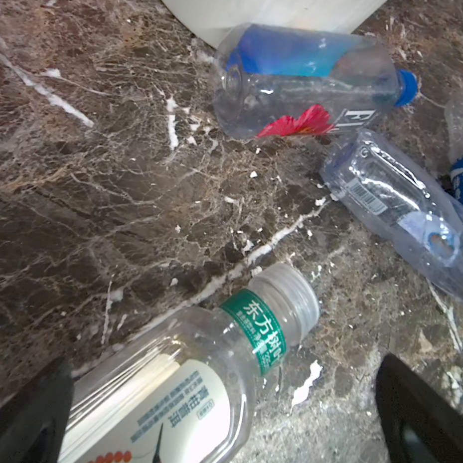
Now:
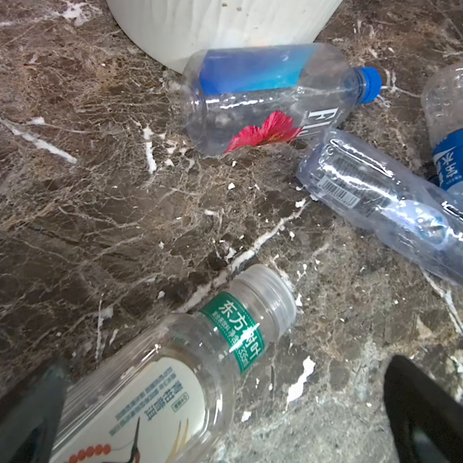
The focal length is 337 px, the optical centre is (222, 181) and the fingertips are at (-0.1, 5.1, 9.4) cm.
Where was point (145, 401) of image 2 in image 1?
[169, 406]
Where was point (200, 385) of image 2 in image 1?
[226, 392]
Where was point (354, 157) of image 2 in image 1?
[387, 163]
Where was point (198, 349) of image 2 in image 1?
[224, 351]
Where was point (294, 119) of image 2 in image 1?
[331, 115]
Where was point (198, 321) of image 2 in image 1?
[221, 320]
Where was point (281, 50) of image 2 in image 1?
[323, 37]
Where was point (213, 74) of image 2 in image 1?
[258, 51]
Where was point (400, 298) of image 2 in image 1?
[407, 310]
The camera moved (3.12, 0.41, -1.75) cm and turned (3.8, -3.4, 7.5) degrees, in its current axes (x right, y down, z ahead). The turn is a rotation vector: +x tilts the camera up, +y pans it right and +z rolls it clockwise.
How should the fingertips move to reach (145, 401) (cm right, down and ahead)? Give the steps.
In image 1: (169, 406)
Lens distortion: small
Without the rotation = (169, 406) rotated by (-3.8, 3.4, -7.5) degrees = (220, 443)
Shift in x = 220 - 145 = 75 px
Pixels from centre = 220 - 222 = -2 px
Depth = (focal length × move right - pixels from centre × move ahead) / shift = (337 × 3.12 - (-2) × (-1.75)) / 75 = (1051.44 - 3.5) / 75 = 1047.94 / 75 = 14.0 cm
Right of the camera ≈ -3.2 cm
Down from the camera ≈ 8.5 cm
Offset = (right, down, depth) - fingertips = (-3.2, 8.5, 14.0) - (-0.1, 5.1, 9.4) = (-3.1, 3.4, 4.6) cm
Would the fingertips close on that exact spot? no
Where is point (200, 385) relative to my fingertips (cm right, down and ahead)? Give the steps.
In image 1: (226, 392)
Lens distortion: small
Without the rotation = (226, 392) rotated by (-3.8, 3.4, -7.5) degrees = (277, 422)
Shift in x = 277 - 200 = 77 px
Pixels from centre = 277 - 222 = 55 px
Depth = (focal length × move right - pixels from centre × move ahead) / shift = (337 × 3.12 - 55 × (-1.75)) / 77 = (1051.44 - (-96.25)) / 77 = 1147.69 / 77 = 14.9 cm
Right of the camera ≈ -1.0 cm
Down from the camera ≈ 8.5 cm
Offset = (right, down, depth) - fingertips = (-1.0, 8.5, 14.9) - (-0.1, 5.1, 9.4) = (-0.9, 3.4, 5.5) cm
Would the fingertips close on that exact spot? no
